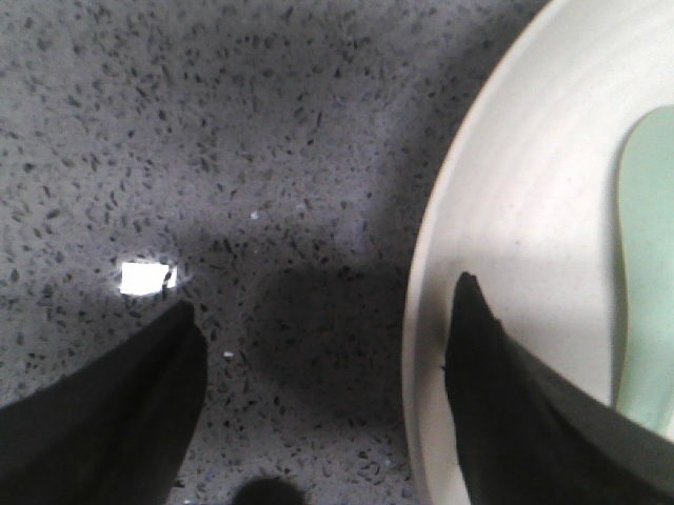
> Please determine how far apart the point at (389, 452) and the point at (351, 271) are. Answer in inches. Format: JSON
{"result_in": 2.1}
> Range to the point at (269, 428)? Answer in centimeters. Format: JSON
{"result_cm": 14.3}
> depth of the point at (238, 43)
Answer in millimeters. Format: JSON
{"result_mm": 137}
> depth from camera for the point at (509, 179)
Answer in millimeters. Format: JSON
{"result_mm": 139}
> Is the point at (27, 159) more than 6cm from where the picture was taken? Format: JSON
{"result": true}
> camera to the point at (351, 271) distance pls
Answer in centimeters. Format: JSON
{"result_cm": 14.2}
